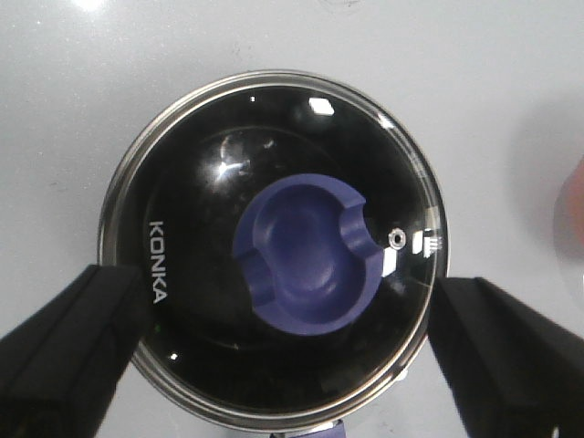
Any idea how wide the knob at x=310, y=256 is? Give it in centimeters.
5.3

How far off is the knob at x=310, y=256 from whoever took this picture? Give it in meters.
0.178

